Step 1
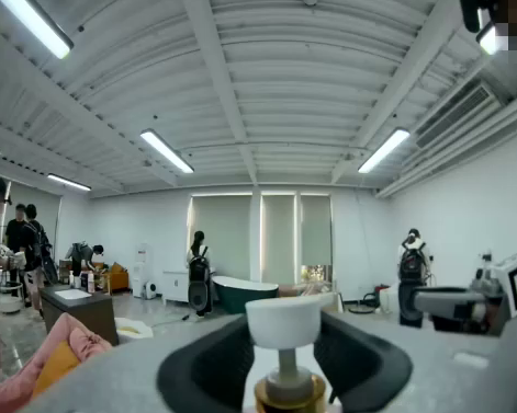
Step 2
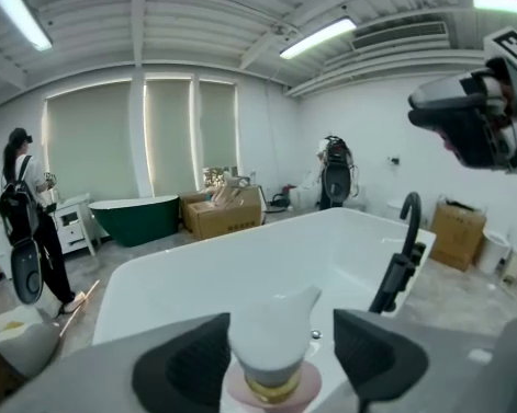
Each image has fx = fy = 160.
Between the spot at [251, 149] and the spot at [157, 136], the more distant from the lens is the spot at [251, 149].
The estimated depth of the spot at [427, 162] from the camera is 172 centimeters.
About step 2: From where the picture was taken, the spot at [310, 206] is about 340 centimeters away.
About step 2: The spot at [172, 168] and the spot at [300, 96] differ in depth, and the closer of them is the spot at [172, 168].
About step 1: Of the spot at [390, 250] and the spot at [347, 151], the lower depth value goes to the spot at [347, 151].
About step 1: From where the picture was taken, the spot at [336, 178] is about 325 centimeters away.
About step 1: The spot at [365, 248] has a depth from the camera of 331 centimeters.
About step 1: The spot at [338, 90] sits 158 centimeters from the camera.
